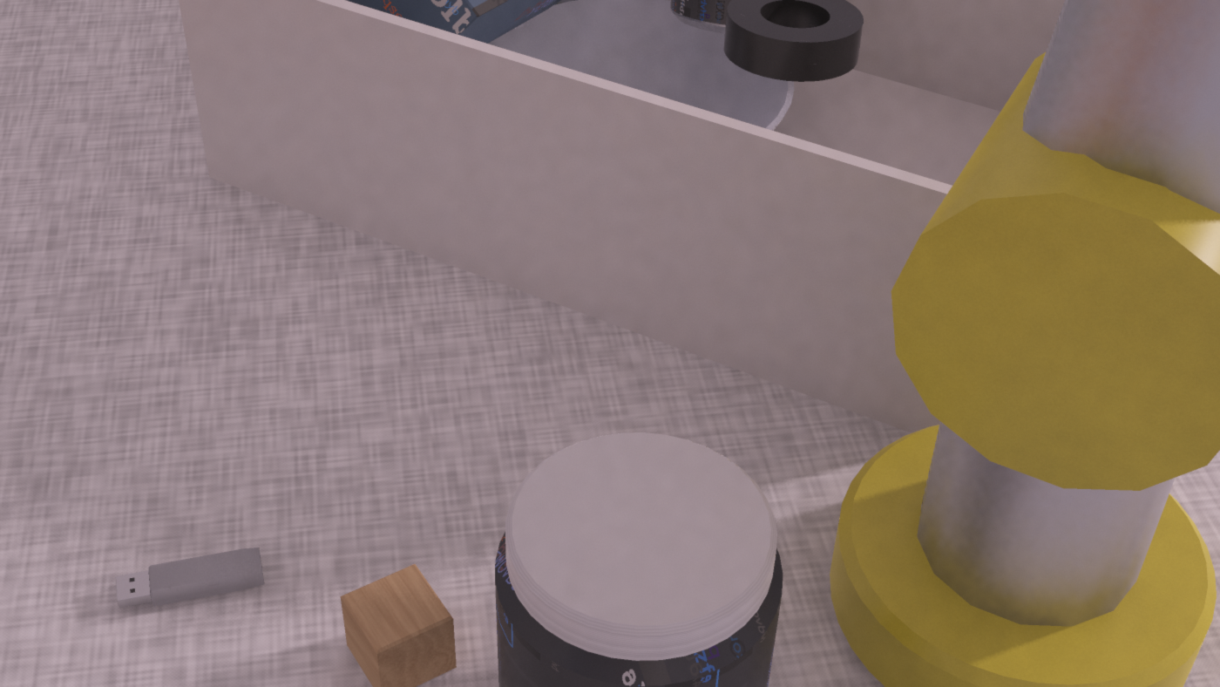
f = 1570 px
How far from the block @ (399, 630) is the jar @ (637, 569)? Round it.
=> about 12 cm
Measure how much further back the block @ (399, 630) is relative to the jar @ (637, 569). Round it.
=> about 9 cm
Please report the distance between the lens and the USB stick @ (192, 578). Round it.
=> about 57 cm
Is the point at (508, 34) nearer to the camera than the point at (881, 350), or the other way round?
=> the point at (881, 350)
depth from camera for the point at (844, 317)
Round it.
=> about 63 cm
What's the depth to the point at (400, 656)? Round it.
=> about 53 cm
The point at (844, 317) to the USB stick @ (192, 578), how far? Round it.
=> about 27 cm
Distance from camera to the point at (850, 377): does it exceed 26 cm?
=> yes
